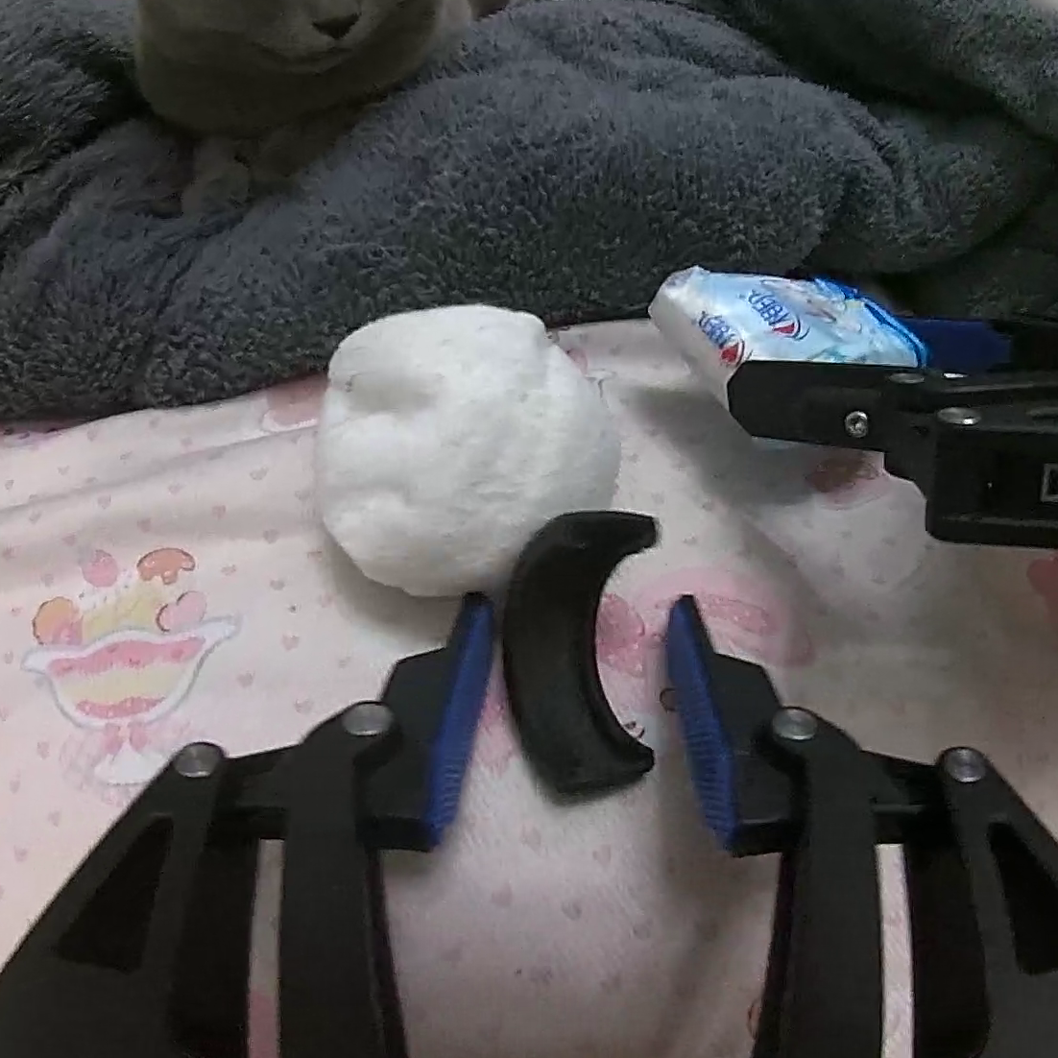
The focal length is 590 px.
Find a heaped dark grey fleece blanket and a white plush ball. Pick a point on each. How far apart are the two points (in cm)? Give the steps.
Heaped dark grey fleece blanket: at (713, 95), depth ≈ 18.3 cm
White plush ball: at (463, 433), depth ≈ 10.2 cm
Gap in the image plane ≈ 14.7 cm
Depth gap = 18.3 − 10.2 = 8.1 cm
Distance = √(gap in the image plane² + depth gap²) = √(14.7² + 8.1²) = 16.8 cm
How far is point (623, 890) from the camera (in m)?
0.085
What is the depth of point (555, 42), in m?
0.188
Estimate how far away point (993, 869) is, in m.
0.045
